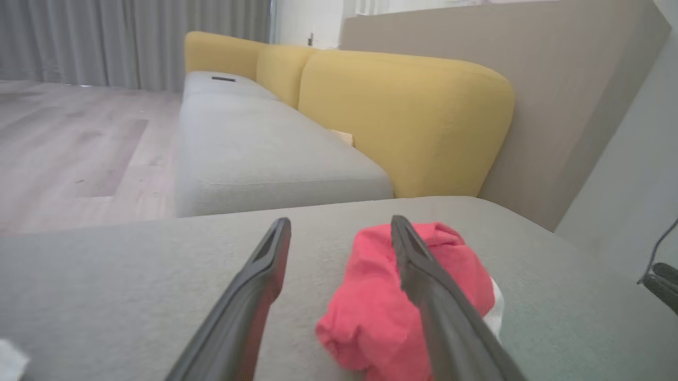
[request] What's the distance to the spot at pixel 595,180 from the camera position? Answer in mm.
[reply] 824
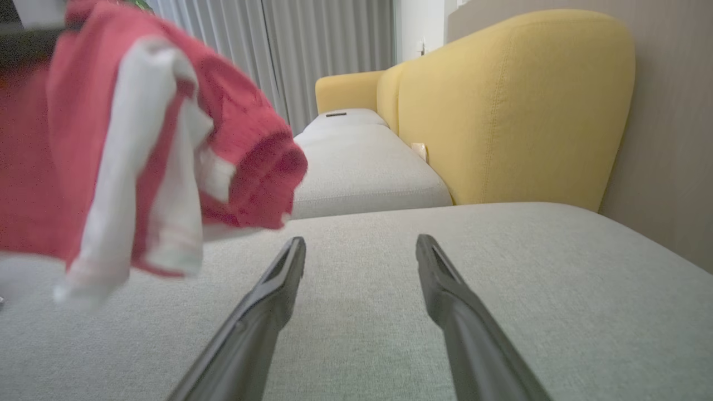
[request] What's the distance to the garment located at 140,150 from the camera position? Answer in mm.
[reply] 102
